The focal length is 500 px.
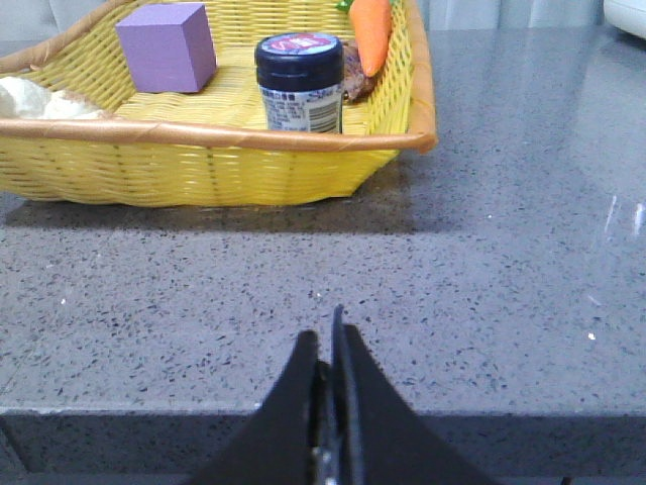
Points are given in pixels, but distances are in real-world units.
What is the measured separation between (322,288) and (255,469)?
0.17m

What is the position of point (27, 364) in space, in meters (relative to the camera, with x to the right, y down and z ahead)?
(-0.116, 0.053, 0.198)

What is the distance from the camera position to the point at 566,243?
25.7cm

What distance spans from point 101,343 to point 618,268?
0.774 ft

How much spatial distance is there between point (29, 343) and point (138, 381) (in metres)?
0.06

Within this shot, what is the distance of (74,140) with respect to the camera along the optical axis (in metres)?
0.24

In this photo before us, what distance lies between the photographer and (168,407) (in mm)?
180

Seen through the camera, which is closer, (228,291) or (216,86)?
(228,291)

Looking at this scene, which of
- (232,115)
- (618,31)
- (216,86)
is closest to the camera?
(232,115)

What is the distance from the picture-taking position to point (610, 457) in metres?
0.18

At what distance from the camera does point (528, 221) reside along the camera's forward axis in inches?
10.82

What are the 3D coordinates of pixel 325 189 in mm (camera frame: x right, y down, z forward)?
(3, -23, 274)

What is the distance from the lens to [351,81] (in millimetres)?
412

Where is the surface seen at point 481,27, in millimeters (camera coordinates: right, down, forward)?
(228, -285, 704)

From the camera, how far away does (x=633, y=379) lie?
18.4 cm

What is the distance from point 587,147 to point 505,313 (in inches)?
7.94

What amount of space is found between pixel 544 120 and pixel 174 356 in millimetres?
340

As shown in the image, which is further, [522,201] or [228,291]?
[522,201]

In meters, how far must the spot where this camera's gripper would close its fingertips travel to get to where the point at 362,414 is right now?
0.04

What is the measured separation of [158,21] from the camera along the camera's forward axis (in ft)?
1.38

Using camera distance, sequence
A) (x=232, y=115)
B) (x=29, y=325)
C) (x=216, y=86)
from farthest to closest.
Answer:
1. (x=216, y=86)
2. (x=232, y=115)
3. (x=29, y=325)

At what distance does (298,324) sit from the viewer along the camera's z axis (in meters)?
0.21

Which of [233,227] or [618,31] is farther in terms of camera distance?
[618,31]

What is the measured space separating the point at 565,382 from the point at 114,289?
0.20m

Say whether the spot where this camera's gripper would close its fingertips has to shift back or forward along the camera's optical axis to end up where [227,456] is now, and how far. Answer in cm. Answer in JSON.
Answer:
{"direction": "back", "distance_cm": 4.8}

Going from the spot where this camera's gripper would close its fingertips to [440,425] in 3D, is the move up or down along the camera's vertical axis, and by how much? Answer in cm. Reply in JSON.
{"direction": "down", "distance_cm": 3.7}

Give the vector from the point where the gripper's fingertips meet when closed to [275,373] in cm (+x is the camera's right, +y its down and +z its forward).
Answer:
(-2.0, 2.3, 7.4)
